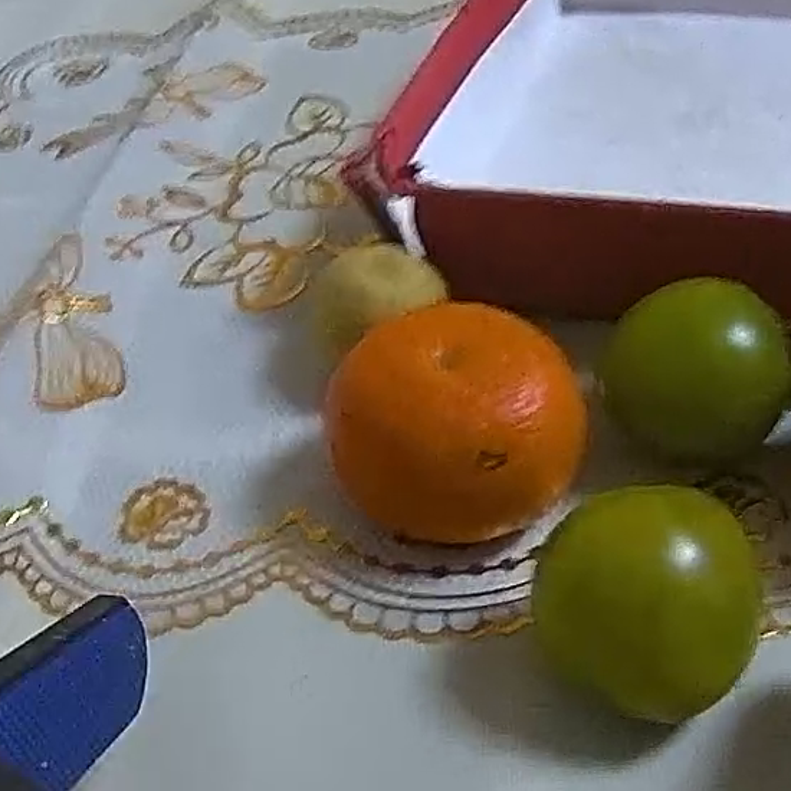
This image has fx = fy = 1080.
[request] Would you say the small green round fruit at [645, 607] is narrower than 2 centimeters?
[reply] No
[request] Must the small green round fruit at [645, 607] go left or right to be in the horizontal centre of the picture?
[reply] Left
